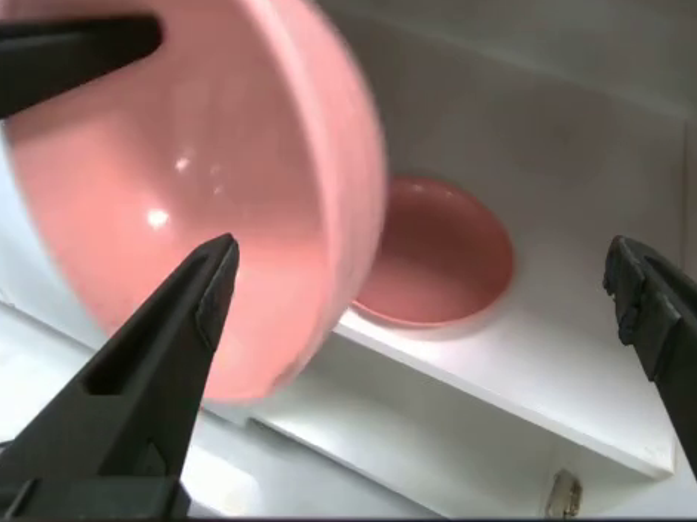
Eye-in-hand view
camera distance: pixel column 310, row 436 less than pixel column 173, row 18? (yes/no)
Answer: No.
Depth of pixel column 568, row 210 from the viewer? Roughly is fine.
Answer: 440 millimeters.
pixel column 548, row 411 or pixel column 175, row 120 nearer to camera
Answer: Pixel column 175, row 120.
Is the distance from the camera to pixel column 412, row 457 smaller than the distance from the camera to pixel column 86, row 425? (yes/no)
Answer: No.
